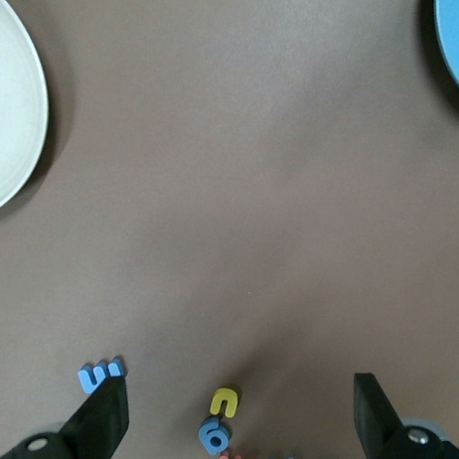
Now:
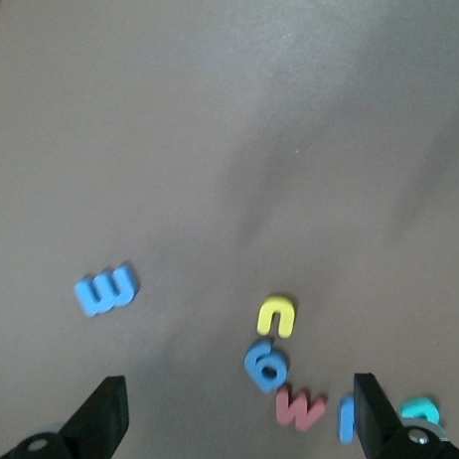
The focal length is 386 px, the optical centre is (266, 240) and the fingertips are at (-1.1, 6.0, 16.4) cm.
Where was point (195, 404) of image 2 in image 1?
out of view
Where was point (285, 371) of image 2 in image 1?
[227, 440]
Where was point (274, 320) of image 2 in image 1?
[222, 405]
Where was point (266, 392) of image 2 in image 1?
[212, 454]
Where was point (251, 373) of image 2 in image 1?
[203, 440]
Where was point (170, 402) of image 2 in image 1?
[140, 457]
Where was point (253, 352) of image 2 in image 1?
[205, 426]
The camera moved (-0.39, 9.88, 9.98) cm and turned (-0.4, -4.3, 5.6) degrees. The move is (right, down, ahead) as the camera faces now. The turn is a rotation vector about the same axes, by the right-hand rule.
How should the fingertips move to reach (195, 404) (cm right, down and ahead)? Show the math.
Same point in image 1: out of view, so can't triangulate
Depth by eye ≈ 27.5 cm
Right of the camera = (x − centre x) × depth ÷ focal length = (195 − 266) × 27.5 ÷ 386 = -5.1 cm
Down from the camera = (y − centre y) × depth ÷ focal length = (404 − 240) × 27.5 ÷ 386 = 11.7 cm
From the fingertips = (right, down, depth) − fingertips = (-5.1, 11.7, 27.5) − (-1.1, 6.0, 16.4) = (-4.0, 5.7, 11.1) cm
Is that point where the fingertips would close? no
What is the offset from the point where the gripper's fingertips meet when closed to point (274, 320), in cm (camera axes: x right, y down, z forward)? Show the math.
Same point in image 1: (222, 405)
Lens distortion: small
Corrected for the turn = (222, 405) rotated by (0.4, 4.3, -5.6) degrees = (267, 403)
Parallax in y = 403 − 320 = 83 px
Pixels from centre = 403 − 240 = 163 px
Depth = (focal length × move down − pixels from centre × move ahead) ÷ parallax = (386 × 9.88 − 163 × 9.98) ÷ 83 = (3813.68 − 1626.74) ÷ 83 = 2186.94 ÷ 83 = 26.3 cm
Right of the camera = (x − centre x) × depth ÷ focal length = (274 − 266) × 26.3 ÷ 386 = 0.5 cm
Down from the camera = (y − centre y) × depth ÷ focal length = (320 − 240) × 26.3 ÷ 386 = 5.5 cm
From the fingertips = (right, down, depth) − fingertips = (0.5, 5.5, 26.3) − (-1.1, 6.0, 16.4) = (1.6, -0.5, 9.9) cm
Is that point where the fingertips would close? no
